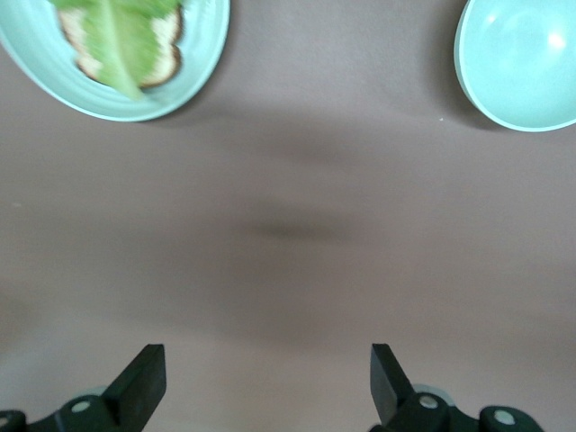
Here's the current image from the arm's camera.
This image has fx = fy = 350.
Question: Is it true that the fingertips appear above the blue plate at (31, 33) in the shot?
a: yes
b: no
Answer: b

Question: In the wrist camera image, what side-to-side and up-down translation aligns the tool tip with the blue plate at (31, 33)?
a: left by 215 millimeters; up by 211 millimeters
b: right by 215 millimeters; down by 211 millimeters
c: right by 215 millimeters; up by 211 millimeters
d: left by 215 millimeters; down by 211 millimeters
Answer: a

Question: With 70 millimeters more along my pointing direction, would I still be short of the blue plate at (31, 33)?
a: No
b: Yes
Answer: b

